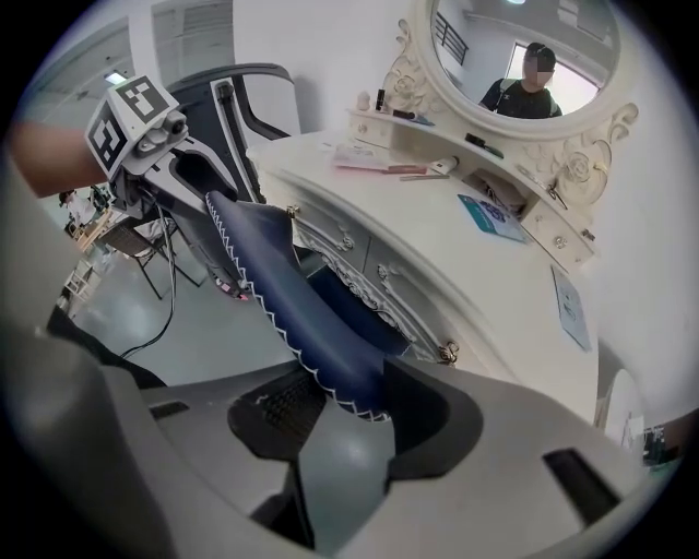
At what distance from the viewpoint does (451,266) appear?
0.17m

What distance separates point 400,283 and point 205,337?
3.780 feet

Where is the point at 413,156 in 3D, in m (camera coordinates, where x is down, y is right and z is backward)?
(-0.334, 0.162, -0.375)

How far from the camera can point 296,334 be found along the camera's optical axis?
3.53 inches

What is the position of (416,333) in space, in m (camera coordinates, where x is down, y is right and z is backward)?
(0.101, 0.114, -0.282)

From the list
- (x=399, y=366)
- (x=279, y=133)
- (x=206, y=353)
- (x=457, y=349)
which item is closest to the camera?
(x=399, y=366)

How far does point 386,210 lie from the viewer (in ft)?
0.72

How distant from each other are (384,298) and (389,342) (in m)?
0.21

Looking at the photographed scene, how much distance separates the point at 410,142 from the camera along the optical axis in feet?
1.31

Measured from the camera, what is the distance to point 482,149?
265 millimetres

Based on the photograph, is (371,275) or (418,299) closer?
(418,299)

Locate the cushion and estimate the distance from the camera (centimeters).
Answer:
(285, 296), 9.8 centimeters

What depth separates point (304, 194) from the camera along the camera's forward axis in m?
0.29

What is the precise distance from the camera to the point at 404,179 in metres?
0.28

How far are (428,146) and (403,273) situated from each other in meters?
0.43

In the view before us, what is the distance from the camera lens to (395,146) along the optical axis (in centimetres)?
38.7

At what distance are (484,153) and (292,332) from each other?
1.504ft

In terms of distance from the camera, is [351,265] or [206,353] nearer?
[351,265]
